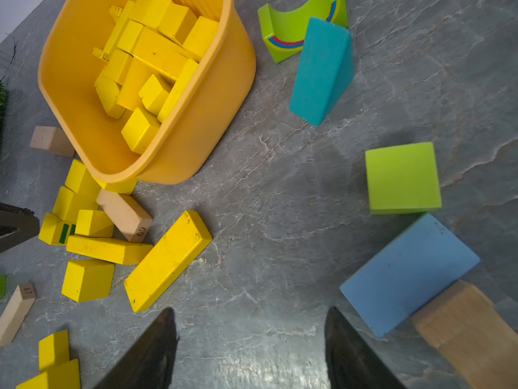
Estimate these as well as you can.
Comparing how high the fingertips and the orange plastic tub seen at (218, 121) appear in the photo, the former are lower.
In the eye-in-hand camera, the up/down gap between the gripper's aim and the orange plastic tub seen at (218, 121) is 2 inches up.
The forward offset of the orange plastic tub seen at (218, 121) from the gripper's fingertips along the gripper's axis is 5 inches.
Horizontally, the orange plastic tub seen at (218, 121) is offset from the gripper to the left.
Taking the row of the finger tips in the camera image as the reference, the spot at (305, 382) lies below it.
